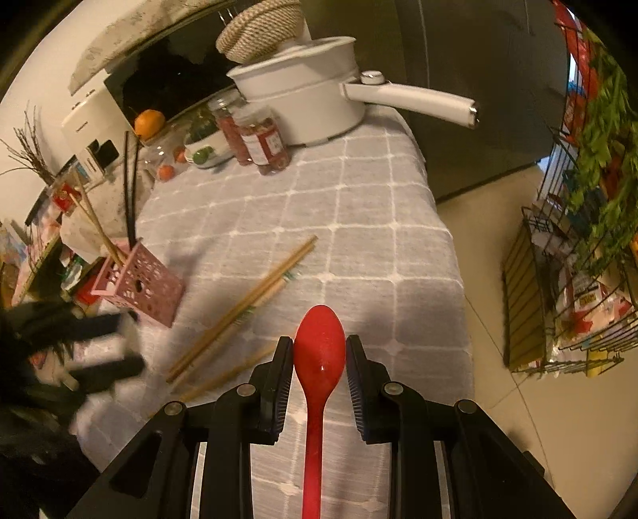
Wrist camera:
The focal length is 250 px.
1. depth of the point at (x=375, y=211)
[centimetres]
Its depth is about 28.2 cm.
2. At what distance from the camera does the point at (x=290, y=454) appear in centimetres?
Around 17.1 cm.
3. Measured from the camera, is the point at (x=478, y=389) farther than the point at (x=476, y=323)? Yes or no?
no
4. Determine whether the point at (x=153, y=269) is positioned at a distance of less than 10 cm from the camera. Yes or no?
no
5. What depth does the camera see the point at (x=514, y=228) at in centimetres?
It's roughly 55.5 cm from the lens.
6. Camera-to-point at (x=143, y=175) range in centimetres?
I'd say 52.1 cm.
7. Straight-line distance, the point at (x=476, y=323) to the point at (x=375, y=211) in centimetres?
I'd say 38.9 cm.
